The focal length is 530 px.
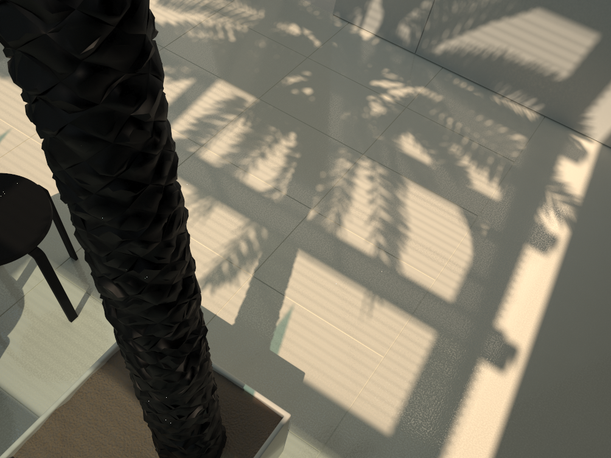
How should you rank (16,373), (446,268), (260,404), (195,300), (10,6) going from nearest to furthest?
1. (10,6)
2. (195,300)
3. (260,404)
4. (16,373)
5. (446,268)

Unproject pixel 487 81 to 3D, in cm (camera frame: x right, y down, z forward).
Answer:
(181, -143, 564)

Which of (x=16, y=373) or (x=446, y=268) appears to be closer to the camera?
(x=16, y=373)

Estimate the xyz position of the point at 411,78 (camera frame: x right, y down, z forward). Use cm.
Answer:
(105, -146, 565)

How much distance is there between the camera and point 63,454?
2.40 meters

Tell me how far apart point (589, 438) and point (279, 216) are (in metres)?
2.74

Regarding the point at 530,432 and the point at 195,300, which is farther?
the point at 530,432

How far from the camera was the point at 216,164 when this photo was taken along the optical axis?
462cm

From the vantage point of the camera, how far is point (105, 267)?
3.93 ft

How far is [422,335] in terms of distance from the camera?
3.74 m

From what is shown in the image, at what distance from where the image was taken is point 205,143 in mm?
4768

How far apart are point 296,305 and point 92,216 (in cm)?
280

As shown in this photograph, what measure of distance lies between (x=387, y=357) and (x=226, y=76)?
3192mm

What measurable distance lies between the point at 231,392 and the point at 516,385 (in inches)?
81.2

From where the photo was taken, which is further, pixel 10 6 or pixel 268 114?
pixel 268 114

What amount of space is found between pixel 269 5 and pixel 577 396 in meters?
4.95

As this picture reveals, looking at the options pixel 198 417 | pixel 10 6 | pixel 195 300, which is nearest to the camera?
pixel 10 6

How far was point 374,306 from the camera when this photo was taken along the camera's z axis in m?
3.86

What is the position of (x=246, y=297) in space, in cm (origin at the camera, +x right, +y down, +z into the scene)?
(-42, 49, 379)

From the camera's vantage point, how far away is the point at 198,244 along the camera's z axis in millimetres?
4059

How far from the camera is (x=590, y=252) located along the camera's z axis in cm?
441

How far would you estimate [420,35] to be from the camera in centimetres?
581

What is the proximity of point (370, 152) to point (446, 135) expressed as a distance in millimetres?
795
